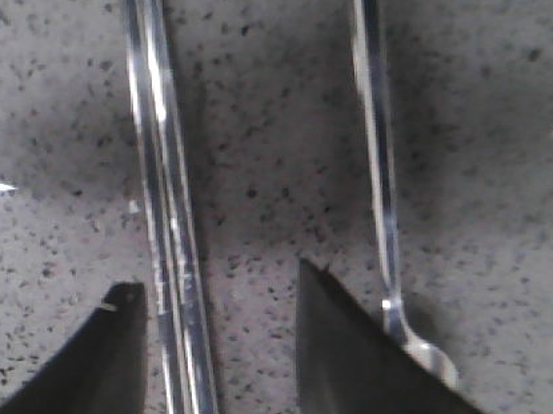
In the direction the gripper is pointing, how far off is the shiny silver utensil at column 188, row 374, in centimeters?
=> Close to 4.6 cm.
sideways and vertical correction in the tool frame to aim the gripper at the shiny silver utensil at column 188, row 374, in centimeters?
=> Move the gripper 1.0 cm to the left and 4.7 cm down.
